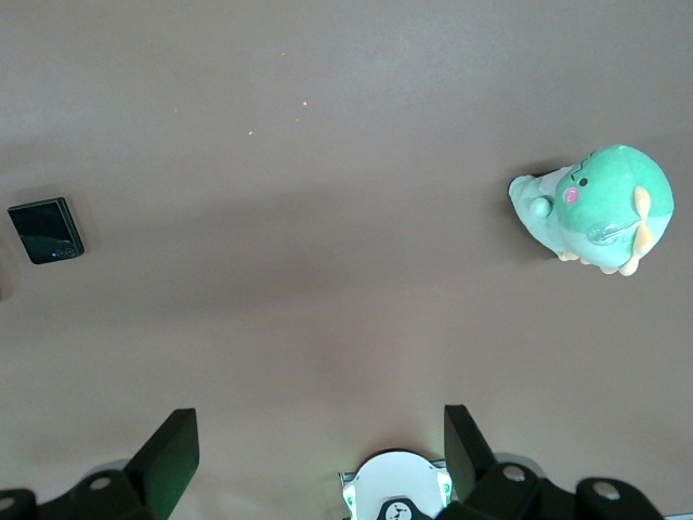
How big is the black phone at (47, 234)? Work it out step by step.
Actual span ~ 8.3 cm
Edges: (35, 201), (57, 260)
Span in pixels = sqrt((57 - 35)**2 + (260 - 201)**2) = 63 px
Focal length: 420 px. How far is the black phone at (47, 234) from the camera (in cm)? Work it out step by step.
Depth = focal length * actual span / span in pixels = 420 * 8.3 / 63 = 55.3 cm
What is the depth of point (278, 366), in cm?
65.3
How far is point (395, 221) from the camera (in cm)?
57.9
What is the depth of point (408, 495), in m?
0.636
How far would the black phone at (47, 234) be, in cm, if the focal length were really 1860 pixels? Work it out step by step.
Depth = focal length * actual span / span in pixels = 1860 * 8.3 / 63 = 245.0 cm
